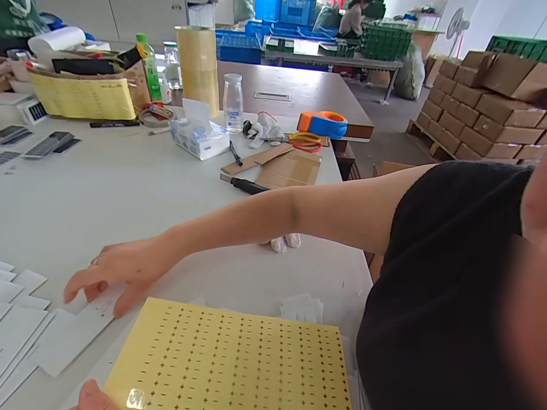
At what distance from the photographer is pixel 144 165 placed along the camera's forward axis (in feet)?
2.19

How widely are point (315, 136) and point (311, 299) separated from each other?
546mm

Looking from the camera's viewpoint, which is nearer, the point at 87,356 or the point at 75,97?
the point at 87,356

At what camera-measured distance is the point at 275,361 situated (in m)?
0.29

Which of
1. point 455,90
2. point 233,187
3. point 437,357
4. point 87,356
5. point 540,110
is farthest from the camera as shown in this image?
point 455,90

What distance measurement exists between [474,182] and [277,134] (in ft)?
2.05

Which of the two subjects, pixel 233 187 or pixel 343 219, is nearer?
pixel 343 219

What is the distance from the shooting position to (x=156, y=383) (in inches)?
10.01

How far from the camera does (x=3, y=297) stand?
0.36m

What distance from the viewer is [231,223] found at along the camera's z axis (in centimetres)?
39.2

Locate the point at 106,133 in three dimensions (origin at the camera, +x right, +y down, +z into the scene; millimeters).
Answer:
(-477, -203, 742)

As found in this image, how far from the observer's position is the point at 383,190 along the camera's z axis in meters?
0.33

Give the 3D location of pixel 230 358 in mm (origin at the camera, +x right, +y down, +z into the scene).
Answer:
(-47, 170, 287)

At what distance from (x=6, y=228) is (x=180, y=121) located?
1.406 feet

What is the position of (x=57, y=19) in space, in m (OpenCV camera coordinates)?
(-0.988, -0.846, 1.187)

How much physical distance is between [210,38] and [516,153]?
2.23 metres

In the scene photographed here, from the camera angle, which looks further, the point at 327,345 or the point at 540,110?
the point at 540,110

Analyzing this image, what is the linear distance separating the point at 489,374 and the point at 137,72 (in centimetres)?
98.8

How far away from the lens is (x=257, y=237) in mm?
417

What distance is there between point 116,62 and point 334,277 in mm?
884

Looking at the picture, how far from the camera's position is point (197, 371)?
0.27 m

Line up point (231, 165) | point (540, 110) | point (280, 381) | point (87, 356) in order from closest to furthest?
point (280, 381)
point (87, 356)
point (231, 165)
point (540, 110)

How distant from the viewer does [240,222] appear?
39.6 centimetres
